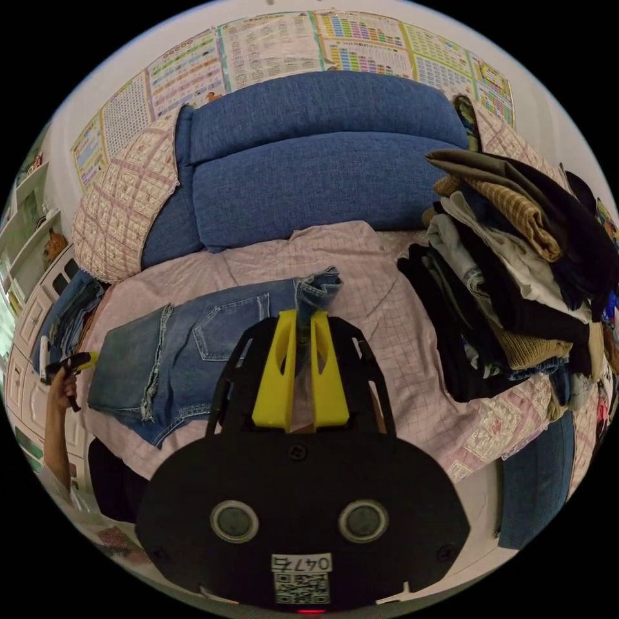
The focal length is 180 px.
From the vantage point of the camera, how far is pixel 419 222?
584mm

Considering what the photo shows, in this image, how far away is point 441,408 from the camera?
0.26 metres

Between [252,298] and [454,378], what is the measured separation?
0.50 meters

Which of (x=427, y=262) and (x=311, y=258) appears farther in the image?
(x=311, y=258)

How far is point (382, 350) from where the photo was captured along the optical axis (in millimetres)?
357

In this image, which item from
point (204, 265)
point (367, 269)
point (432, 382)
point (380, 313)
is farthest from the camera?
point (204, 265)

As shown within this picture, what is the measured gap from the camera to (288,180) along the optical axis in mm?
506

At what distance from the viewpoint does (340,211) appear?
21.98 inches

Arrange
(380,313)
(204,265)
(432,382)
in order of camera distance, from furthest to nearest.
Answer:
(204,265)
(380,313)
(432,382)

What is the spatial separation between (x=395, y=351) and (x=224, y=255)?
690 millimetres

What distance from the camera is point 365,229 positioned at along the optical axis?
54.6 centimetres

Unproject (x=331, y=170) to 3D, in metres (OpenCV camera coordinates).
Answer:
(0.062, -0.467, 0.485)

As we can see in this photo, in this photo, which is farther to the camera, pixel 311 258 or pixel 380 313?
pixel 311 258

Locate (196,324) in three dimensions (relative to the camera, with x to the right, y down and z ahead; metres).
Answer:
(-0.315, 0.028, 0.435)

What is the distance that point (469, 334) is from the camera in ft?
1.01

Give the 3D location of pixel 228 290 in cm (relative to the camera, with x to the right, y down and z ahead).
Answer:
(-25.1, -6.9, 50.8)

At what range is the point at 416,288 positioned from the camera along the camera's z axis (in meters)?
0.42

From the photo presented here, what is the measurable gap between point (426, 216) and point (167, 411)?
2.748ft

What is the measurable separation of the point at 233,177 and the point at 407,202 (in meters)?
0.62

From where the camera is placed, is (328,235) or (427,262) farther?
(328,235)

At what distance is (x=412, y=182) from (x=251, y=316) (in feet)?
2.26

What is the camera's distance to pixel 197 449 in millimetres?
41

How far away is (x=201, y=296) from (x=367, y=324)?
49.6 cm
